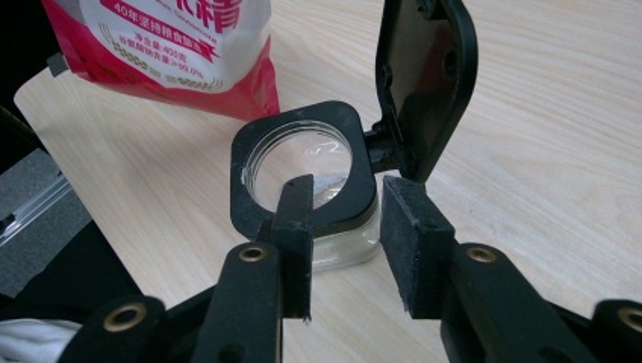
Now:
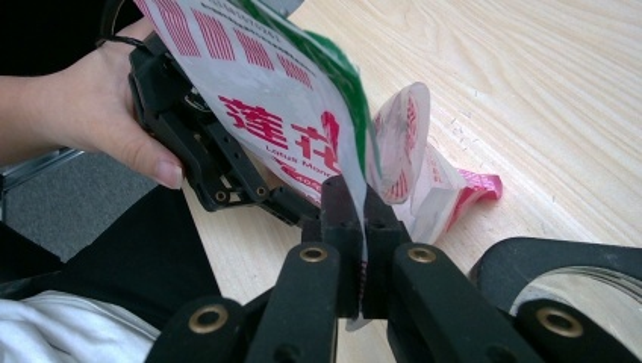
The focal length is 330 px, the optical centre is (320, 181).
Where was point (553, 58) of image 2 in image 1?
[336, 27]
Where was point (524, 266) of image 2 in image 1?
[256, 133]
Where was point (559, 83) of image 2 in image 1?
[341, 43]
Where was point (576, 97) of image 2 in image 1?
[352, 48]
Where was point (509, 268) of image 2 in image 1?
[248, 137]
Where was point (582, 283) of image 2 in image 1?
[293, 134]
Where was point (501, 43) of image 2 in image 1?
[302, 26]
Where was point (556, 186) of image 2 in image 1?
hidden
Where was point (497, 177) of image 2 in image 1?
hidden
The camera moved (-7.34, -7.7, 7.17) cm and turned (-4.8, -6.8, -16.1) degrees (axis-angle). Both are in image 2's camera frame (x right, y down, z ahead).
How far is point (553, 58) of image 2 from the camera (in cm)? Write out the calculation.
Match in image 1: (336, 27)
Lens distortion: small
Without the rotation = (336, 27) rotated by (4.8, 6.8, 16.1) degrees = (426, 6)
Shift in x = 426 - 553 = -127 px
Pixels from centre = 426 - 320 = 106 px
Depth = (focal length * move right - pixels from centre * move ahead) / shift = (330 * (-7.34) - 106 * 7.17) / (-127) = (-2422.2 - 760.02) / (-127) = -3182.22 / (-127) = 25.1 cm
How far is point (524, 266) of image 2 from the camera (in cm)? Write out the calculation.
Match in image 1: (256, 133)
Lens distortion: small
Without the rotation = (256, 133) rotated by (4.8, 6.8, 16.1) degrees = (314, 95)
Shift in x = 314 - 524 = -210 px
Pixels from centre = 314 - 320 = -6 px
Depth = (focal length * move right - pixels from centre * move ahead) / shift = (330 * (-7.34) - (-6) * 7.17) / (-210) = (-2422.2 - (-43.02)) / (-210) = -2379.18 / (-210) = 11.3 cm
